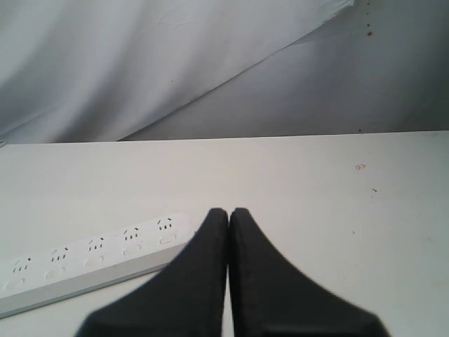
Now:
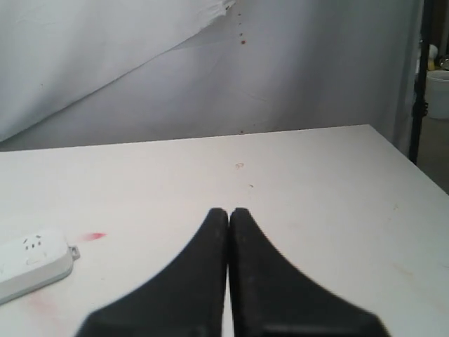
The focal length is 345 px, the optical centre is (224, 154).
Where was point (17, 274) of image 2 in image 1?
[152, 250]
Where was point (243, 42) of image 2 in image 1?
[369, 34]
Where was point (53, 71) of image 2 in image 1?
[182, 69]
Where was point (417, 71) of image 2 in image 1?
out of view
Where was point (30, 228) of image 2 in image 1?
[161, 210]
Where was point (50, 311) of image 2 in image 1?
hidden
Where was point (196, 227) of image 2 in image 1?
[312, 228]
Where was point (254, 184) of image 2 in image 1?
[378, 190]
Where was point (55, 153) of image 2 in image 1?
[181, 144]
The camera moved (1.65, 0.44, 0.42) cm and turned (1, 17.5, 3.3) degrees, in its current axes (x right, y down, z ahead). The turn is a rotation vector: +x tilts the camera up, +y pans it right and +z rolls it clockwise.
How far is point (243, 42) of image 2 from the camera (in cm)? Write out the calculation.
Match in image 1: (369, 34)
Lens distortion: small
Corrected for the turn = (369, 34) rotated by (-1, -17.5, -3.3) degrees = (249, 44)
Shift in x = 249 - 243 = 6 px, too small to triangulate
Estimated depth: about 86.8 cm
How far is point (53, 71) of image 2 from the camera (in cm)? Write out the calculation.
Match in image 1: (182, 69)
Lens distortion: small
Corrected for the turn = (182, 69) rotated by (-1, -17.5, -3.3) degrees = (62, 74)
Shift in x = 62 - 53 = 9 px, too small to triangulate
Estimated depth: about 86.4 cm
